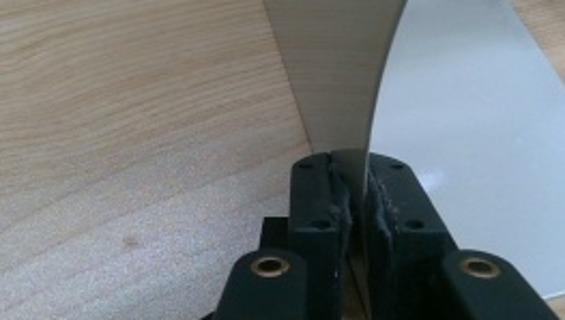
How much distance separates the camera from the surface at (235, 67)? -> 13.9cm, roughly.
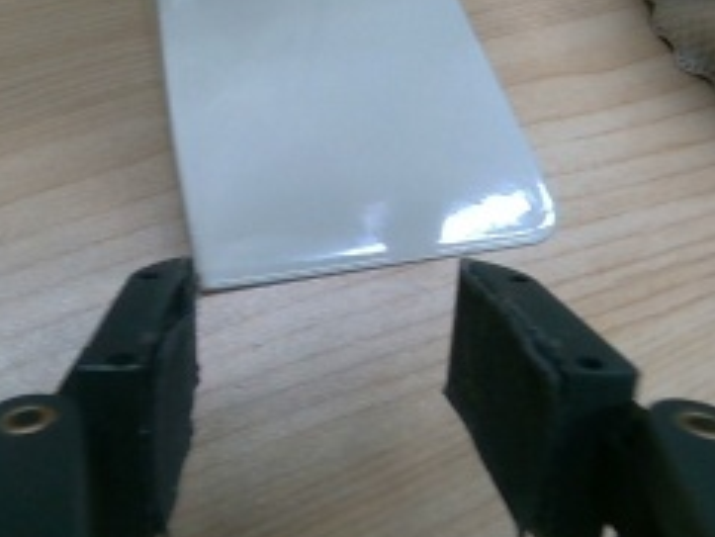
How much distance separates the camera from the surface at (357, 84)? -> 15.7cm, roughly.
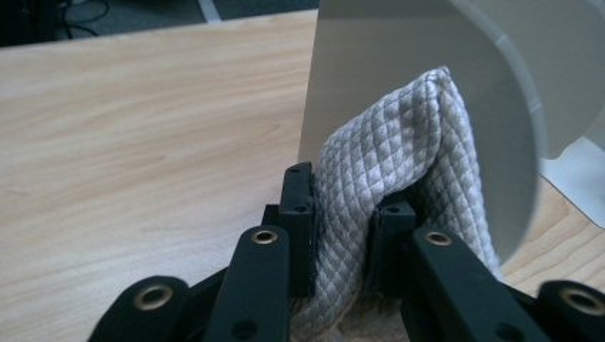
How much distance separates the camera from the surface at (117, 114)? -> 26.2cm, roughly.
